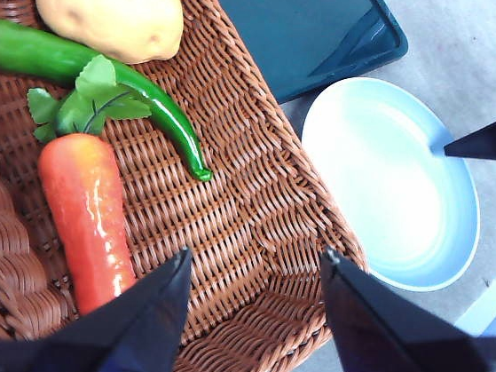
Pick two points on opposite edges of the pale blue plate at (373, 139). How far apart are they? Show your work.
Actual size ≈ 20.1 cm
Opposite edges: (344, 80), (453, 280)
Size in pixels = √((453 - 344)² + (280 - 80)²) = 228 px
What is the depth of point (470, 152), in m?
0.389
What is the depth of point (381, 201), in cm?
37.0
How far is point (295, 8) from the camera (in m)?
0.409
